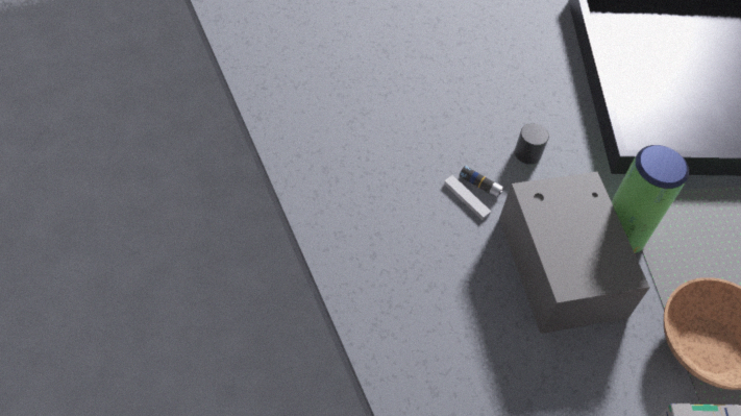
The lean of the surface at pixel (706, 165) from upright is 0 deg.
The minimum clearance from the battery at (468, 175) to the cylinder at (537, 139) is 2.0 in.
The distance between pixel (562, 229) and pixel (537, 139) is 5.6 in.
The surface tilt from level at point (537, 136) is 0 deg.
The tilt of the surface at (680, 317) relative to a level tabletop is 39 deg.
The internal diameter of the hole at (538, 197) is 0.4 in.
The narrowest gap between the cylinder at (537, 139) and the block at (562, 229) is 2.5 in.
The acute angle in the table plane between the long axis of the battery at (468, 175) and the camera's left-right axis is 34 deg.
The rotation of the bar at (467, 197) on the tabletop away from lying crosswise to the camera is 49 deg.
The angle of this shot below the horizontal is 56 deg.
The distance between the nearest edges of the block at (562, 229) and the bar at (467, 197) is 0.4 in.
